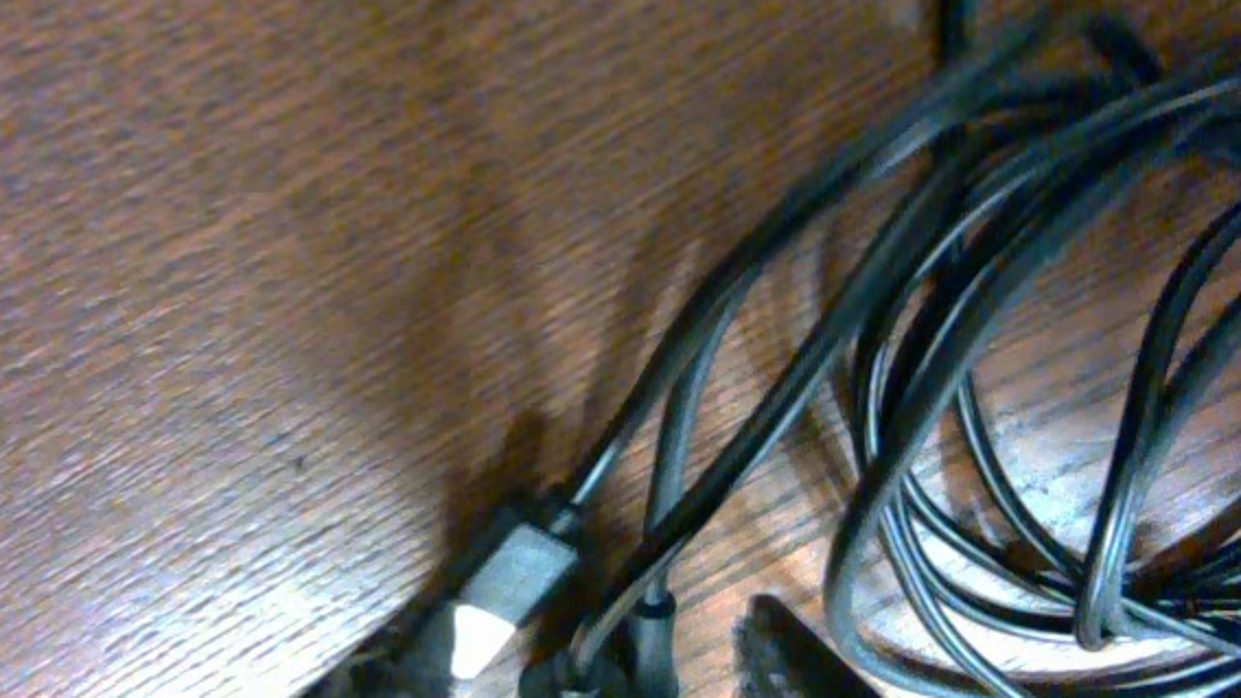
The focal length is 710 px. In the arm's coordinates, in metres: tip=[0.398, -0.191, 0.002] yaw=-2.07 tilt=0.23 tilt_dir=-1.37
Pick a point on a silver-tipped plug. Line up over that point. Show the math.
Silver-tipped plug: at (495, 596)
Going straight down, the gripper lands at: (603, 619)
Offset right in the image: about -0.014 m
Offset up in the image: about 0.003 m
Image right, in the arm's axes = (cos(yaw), sin(yaw)) = (cos(-2.07), sin(-2.07)) = (-0.479, -0.878)
Image up, in the arm's axes = (-sin(yaw), cos(yaw)) = (0.878, -0.479)
Move = offset right * image right + offset up * image up = -0.014 * (-0.479, -0.878) + 0.003 * (0.878, -0.479) = (0.009, 0.011) m
New position = tip + move = (0.398, -0.191) + (0.009, 0.011) = (0.407, -0.180) m
Length of the move = sqrt(0.009^2 + 0.011^2) = 0.014 m
Lined up already (within 0.02 m)? 0.014 < 0.02, so yes
